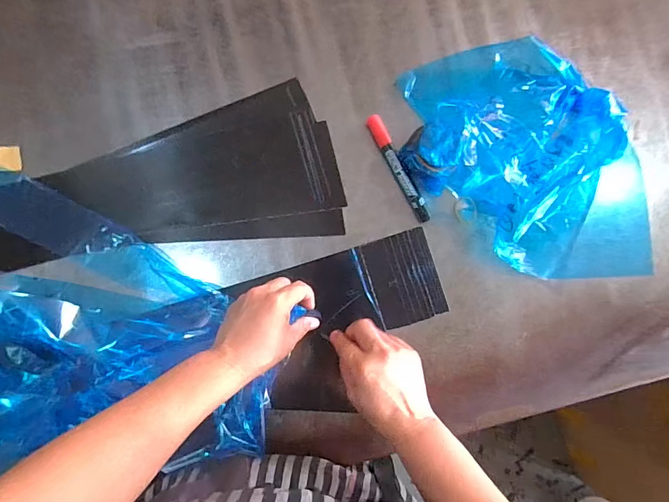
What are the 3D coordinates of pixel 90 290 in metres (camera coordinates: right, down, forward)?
(-0.272, 0.045, 0.477)

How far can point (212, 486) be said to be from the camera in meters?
0.38

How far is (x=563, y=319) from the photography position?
502mm

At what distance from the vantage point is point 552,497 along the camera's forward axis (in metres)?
1.31

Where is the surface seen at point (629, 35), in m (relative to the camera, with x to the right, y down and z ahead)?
(0.384, -0.278, 0.546)

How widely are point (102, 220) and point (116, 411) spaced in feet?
0.79

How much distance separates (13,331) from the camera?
464 millimetres

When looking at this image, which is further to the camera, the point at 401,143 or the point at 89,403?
the point at 401,143

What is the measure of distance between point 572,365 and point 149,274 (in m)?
0.51

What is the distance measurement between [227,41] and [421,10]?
238 mm

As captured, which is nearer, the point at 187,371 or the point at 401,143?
the point at 187,371

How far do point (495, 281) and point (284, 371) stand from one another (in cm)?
27.4

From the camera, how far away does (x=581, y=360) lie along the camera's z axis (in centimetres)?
49.8

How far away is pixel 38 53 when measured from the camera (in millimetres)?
508

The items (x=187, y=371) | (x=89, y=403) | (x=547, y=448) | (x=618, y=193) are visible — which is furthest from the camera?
(x=547, y=448)

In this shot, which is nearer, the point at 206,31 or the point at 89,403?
the point at 89,403

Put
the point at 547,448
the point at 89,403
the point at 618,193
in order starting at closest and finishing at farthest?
the point at 89,403, the point at 618,193, the point at 547,448

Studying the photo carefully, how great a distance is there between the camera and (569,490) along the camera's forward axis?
51.67 inches

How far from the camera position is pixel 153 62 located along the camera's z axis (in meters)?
0.51

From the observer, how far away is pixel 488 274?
0.50 m

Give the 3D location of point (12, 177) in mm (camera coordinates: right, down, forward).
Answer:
(-363, -82, 491)

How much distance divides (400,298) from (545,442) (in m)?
1.20

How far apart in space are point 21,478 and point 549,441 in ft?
4.86
